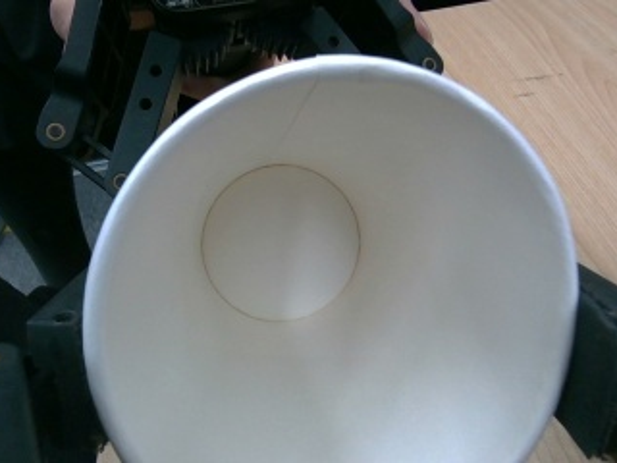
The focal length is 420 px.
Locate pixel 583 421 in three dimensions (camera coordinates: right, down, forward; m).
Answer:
(0.045, 0.031, 0.070)

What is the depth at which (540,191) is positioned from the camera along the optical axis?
67mm

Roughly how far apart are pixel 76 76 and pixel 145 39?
24 millimetres

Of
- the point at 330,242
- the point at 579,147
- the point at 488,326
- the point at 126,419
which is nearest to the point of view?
the point at 126,419

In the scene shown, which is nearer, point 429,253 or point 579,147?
point 429,253

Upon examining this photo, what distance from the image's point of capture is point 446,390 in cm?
8.2

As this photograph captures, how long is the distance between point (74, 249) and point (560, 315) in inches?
19.31

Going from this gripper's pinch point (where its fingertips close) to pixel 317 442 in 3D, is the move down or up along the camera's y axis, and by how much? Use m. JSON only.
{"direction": "down", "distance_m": 0.035}

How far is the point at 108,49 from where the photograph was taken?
0.116m

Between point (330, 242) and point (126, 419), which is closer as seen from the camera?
point (126, 419)

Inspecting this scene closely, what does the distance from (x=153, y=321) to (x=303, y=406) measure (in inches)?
1.47

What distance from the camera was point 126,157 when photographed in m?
0.118

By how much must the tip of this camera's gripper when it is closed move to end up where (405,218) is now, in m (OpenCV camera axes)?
(0.017, -0.009, -0.022)

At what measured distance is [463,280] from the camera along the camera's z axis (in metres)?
0.082

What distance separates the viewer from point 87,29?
4.35 inches

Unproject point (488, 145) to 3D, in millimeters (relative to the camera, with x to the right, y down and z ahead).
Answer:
(28, -13, 67)

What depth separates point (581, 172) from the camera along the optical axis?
272 millimetres

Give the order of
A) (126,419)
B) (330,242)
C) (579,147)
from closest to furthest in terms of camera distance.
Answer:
1. (126,419)
2. (330,242)
3. (579,147)

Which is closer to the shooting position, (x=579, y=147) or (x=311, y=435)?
(x=311, y=435)

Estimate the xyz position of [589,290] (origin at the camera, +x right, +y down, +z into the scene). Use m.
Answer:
(0.046, 0.010, 0.070)

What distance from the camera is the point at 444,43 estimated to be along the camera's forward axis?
0.395m

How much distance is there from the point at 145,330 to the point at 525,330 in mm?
64

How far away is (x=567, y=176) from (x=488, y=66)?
0.139 m

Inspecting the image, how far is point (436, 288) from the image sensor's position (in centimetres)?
8.9

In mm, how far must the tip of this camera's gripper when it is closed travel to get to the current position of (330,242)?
5

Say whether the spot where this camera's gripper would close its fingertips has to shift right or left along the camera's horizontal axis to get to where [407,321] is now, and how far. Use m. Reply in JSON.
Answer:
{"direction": "right", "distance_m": 0.018}

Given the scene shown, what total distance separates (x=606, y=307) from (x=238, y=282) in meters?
0.080
